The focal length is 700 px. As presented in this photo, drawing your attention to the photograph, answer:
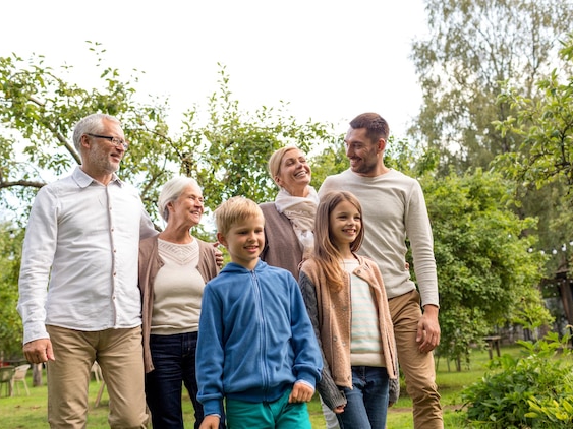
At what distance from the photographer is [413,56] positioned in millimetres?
27989

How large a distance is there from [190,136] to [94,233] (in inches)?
246

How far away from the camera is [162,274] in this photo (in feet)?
12.6

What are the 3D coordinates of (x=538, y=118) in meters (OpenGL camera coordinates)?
(2.89, 1.10, -7.96)

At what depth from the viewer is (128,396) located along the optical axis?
3.59 metres

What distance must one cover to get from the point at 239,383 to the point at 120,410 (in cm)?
96

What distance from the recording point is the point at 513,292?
13803mm

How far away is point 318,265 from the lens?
3.47 m

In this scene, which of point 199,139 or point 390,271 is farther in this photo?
point 199,139

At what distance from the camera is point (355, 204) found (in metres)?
3.57

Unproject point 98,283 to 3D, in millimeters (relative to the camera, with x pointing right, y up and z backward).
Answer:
(-988, -360, -3655)

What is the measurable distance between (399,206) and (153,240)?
1441mm

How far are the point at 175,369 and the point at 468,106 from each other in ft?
81.8

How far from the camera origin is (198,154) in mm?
9698

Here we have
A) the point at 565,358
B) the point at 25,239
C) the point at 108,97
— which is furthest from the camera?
the point at 108,97

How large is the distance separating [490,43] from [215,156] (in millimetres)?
20881

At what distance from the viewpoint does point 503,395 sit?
6238 millimetres

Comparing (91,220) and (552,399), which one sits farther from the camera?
(552,399)

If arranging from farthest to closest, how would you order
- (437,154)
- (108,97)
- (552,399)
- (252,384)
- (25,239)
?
(437,154), (108,97), (552,399), (25,239), (252,384)

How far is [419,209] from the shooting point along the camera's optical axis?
408 cm

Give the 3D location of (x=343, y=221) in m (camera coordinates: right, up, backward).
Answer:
(0.29, -0.03, -3.52)

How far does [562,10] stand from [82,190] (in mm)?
26908

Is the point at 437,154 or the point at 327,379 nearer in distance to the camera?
the point at 327,379
